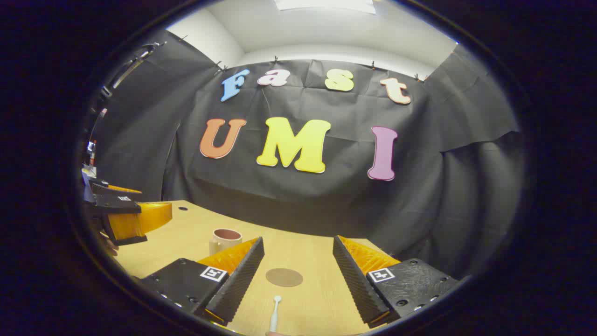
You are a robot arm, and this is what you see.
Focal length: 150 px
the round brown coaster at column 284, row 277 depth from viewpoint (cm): 31.2
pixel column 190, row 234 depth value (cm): 39.9
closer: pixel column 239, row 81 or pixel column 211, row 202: pixel column 211, row 202
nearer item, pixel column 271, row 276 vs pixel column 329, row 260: pixel column 271, row 276
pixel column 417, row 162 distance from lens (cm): 64.3
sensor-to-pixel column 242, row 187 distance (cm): 74.9
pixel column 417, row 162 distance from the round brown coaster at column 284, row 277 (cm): 86.3
